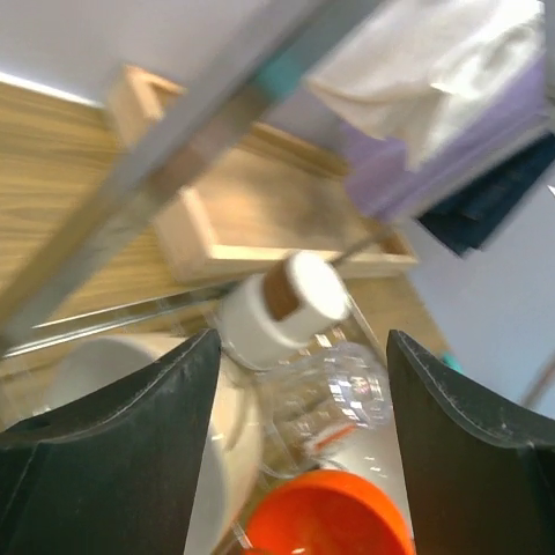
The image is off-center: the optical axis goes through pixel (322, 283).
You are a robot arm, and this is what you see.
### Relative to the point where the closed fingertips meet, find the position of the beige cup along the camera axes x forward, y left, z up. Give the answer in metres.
(0.066, 0.099, -0.019)

